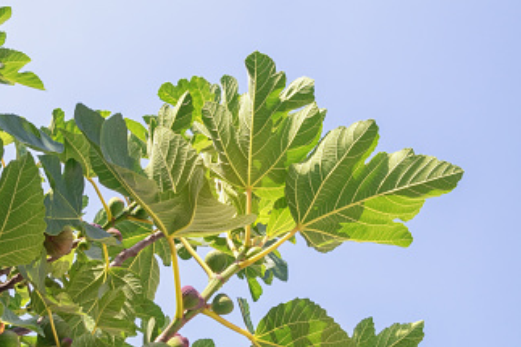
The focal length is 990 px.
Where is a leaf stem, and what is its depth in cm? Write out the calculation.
Location: (176, 280)
Opposite edges: (170, 236), (179, 318)
Apparent size = sqrt((179 - 170)^2 + (318 - 236)^2) = 82 px
Physical size: about 7.5 cm
Depth = focal length * physical size / apparent size = 990 * 7.5 / 82 = 90.5 cm
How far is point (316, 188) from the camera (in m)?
0.93
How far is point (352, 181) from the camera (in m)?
0.93
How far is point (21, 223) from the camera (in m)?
0.84
